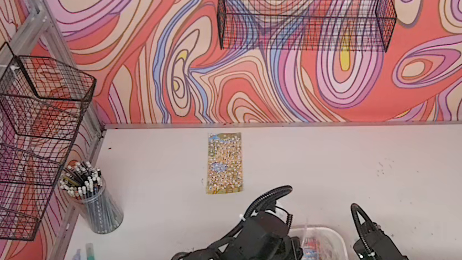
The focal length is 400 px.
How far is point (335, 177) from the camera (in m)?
1.101
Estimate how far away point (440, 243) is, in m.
0.979
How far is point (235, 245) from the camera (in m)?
0.608
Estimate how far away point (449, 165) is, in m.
1.133
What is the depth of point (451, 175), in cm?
111.4
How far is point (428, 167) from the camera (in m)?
1.129
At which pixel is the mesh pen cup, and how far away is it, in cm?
(104, 219), 96.0 cm
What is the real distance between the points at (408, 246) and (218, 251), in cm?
53.6
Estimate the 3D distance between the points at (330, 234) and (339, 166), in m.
0.256
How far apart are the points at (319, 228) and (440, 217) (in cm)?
33.2
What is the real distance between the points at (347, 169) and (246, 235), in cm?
58.5
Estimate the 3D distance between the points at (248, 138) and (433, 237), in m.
0.573
